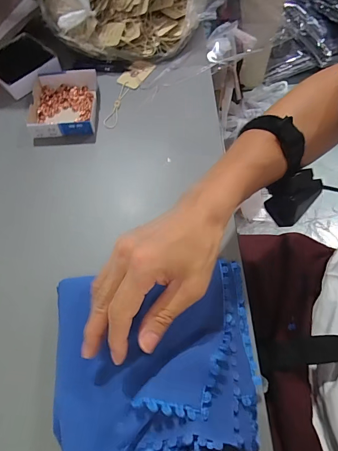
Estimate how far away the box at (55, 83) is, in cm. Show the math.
Endpoints: (29, 108), (97, 108)
Actual span: about 10.6 cm
Span in pixels = 97 - 29 = 68 px
Focal length: about 320 px
Distance from the camera = focal length * actual span / span in pixels = 320 * 10.6 / 68 = 49.9 cm
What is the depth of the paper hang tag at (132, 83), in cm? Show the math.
Endpoints: (150, 63), (106, 128)
Actual span: about 12.6 cm
Span in pixels = sqrt((150 - 106)^2 + (128 - 63)^2) = 78 px
Distance from the camera = focal length * actual span / span in pixels = 320 * 12.6 / 78 = 51.7 cm
